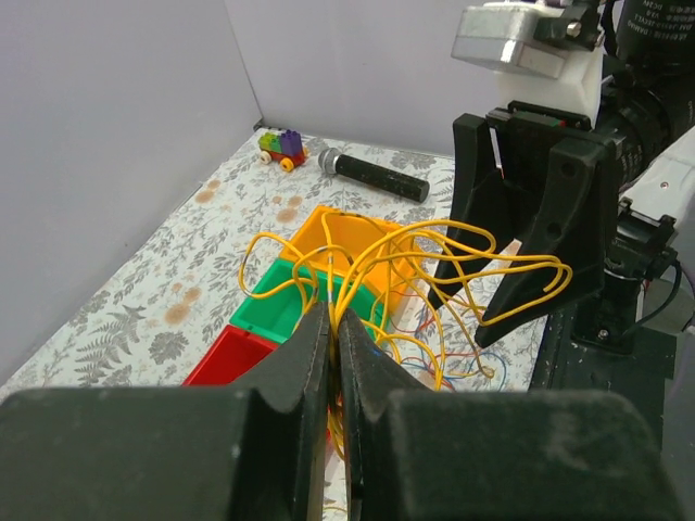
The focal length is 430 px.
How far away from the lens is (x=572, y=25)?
178 mm

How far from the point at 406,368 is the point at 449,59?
77.9cm

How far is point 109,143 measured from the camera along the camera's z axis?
28.48 inches

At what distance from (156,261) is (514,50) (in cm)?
72.3

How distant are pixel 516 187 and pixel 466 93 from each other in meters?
0.588

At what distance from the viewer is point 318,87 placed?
2.974ft

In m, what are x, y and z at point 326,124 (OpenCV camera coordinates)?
(-0.029, -0.319, 0.968)

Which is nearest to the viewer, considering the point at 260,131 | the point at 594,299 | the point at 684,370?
the point at 684,370

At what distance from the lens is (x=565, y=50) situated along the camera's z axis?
0.624ft

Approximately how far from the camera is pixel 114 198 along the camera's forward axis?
2.488 feet

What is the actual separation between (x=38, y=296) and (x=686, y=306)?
0.955 meters

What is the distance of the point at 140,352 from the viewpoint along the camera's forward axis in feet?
2.127

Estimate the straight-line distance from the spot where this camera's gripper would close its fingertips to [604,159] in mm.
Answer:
146

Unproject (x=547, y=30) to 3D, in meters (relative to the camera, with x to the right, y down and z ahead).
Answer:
(0.089, -0.100, 0.180)

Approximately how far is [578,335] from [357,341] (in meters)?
0.545

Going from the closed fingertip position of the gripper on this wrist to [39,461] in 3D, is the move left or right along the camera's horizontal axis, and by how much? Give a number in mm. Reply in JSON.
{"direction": "left", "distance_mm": 20}

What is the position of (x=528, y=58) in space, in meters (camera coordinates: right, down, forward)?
(0.084, -0.091, 0.186)

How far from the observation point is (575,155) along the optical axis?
0.641ft

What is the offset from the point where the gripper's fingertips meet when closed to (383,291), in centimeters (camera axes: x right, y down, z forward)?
(6.6, 2.1, 46.7)

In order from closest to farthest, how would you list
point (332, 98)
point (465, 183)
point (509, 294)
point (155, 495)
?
1. point (155, 495)
2. point (509, 294)
3. point (465, 183)
4. point (332, 98)

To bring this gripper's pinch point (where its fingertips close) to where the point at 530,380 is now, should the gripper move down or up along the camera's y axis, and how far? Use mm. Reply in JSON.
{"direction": "down", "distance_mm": 127}

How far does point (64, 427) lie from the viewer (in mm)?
32

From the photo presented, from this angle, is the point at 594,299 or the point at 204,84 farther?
the point at 204,84

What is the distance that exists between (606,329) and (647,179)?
0.638ft

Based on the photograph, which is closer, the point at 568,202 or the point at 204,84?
the point at 568,202

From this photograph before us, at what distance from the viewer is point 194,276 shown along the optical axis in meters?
0.734

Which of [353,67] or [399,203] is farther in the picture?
[353,67]
